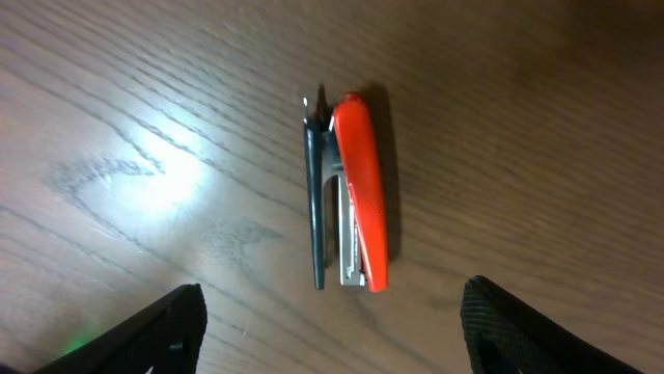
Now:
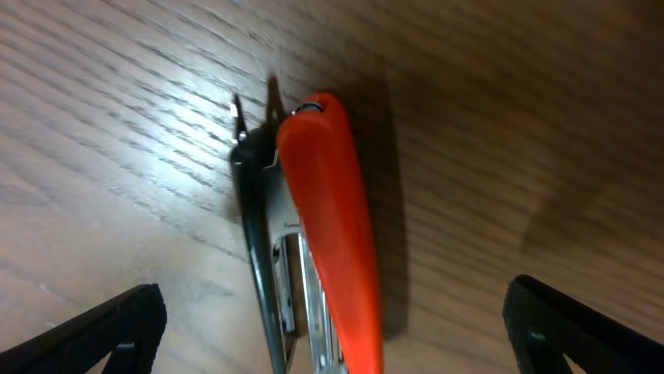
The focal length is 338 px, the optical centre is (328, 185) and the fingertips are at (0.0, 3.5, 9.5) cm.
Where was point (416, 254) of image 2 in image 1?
[405, 195]
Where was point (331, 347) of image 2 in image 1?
[354, 256]
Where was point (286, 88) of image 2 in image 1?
[329, 92]
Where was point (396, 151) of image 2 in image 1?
[393, 128]
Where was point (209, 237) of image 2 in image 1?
[268, 193]
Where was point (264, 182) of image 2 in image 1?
[321, 142]
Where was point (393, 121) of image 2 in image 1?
[391, 112]
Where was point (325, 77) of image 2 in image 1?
[352, 86]
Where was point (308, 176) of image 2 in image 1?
[350, 134]
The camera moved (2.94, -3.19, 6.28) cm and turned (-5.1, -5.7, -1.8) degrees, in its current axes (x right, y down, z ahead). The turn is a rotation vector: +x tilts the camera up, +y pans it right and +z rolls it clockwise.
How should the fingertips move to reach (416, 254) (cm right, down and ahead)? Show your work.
Same point in image 1: (405, 195)
Lens distortion: small
Without the rotation = (405, 195) rotated by (5.1, 5.7, 1.8) degrees = (442, 168)
Shift in y = 168 − 254 = -86 px
Pixels from centre = 168 − 185 = -17 px
Depth = (focal length × move down − pixels from centre × move ahead) ÷ shift = (338 × (-3.19) − (-17) × 6.28) ÷ (-86) = (-1078.22 − (-106.76)) ÷ (-86) = -971.46 ÷ (-86) = 11.3 cm
Right of the camera = (x − centre x) × depth ÷ focal length = (416 − 328) × 11.3 ÷ 338 = 2.9 cm
Down from the camera = (y − centre y) × depth ÷ focal length = (254 − 185) × 11.3 ÷ 338 = 2.3 cm
Offset = (right, down, depth) − fingertips = (2.9, 2.3, 11.3) − (0.0, 3.5, 9.5) = (2.9, -1.2, 1.8) cm
Between the fingers? no
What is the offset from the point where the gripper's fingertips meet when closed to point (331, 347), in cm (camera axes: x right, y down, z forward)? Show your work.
Same point in image 1: (354, 256)
Lens distortion: small
Without the rotation = (354, 256) rotated by (5.1, 5.7, 1.8) degrees = (386, 227)
Shift in y = 227 − 347 = -120 px
Pixels from centre = 227 − 185 = 42 px
Depth = (focal length × move down − pixels from centre × move ahead) ÷ shift = (338 × (-3.19) − 42 × 6.28) ÷ (-120) = (-1078.22 − 263.76) ÷ (-120) = -1341.98 ÷ (-120) = 11.2 cm
Right of the camera = (x − centre x) × depth ÷ focal length = (331 − 328) × 11.2 ÷ 338 = 0.1 cm
Down from the camera = (y − centre y) × depth ÷ focal length = (347 − 185) × 11.2 ÷ 338 = 5.4 cm
Offset = (right, down, depth) − fingertips = (0.1, 5.4, 11.2) − (0.0, 3.5, 9.5) = (0.1, 1.9, 1.7) cm
Between the fingers? no
